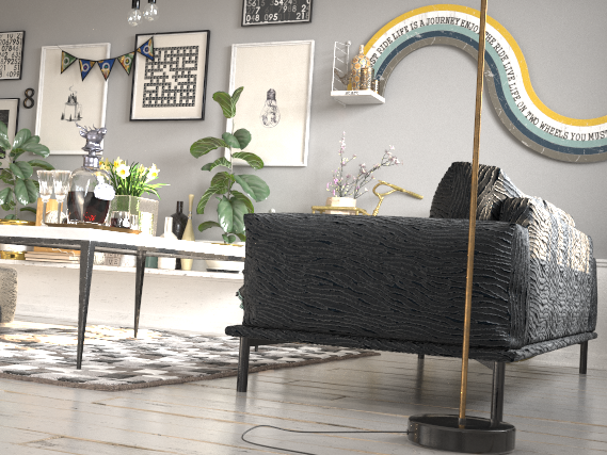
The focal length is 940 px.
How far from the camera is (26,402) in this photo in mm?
2529

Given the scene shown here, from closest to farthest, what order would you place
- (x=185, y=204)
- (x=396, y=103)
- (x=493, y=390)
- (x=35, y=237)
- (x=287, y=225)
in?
(x=493, y=390) < (x=287, y=225) < (x=35, y=237) < (x=396, y=103) < (x=185, y=204)

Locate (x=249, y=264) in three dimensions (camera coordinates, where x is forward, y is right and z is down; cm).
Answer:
(304, -18, 12)

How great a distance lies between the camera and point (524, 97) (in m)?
5.41

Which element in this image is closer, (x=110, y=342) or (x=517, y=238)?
(x=517, y=238)

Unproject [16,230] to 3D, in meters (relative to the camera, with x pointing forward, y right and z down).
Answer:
(3.41, -1.05, 0.01)

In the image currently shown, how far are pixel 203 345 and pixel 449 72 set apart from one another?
224cm

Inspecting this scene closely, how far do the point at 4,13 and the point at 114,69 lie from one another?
3.69 feet

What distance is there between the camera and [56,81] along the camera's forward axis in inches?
265

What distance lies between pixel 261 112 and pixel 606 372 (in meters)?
2.62

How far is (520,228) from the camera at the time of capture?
2769mm

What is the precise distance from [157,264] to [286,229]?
10.9 ft

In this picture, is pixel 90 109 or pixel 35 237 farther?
pixel 90 109

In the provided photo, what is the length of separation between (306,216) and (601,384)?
1.94 m

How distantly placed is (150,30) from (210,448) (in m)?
4.88

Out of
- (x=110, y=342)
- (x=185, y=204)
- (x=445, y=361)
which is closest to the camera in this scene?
(x=110, y=342)

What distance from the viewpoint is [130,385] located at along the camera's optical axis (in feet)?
9.60

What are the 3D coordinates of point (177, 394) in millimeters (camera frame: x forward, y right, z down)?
(2876, -386, 513)

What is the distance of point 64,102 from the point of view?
22.0 feet

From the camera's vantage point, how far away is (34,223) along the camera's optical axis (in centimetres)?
650

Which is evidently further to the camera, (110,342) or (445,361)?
(445,361)

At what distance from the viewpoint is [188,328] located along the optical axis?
6.16 meters

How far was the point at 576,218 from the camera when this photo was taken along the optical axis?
5280 millimetres
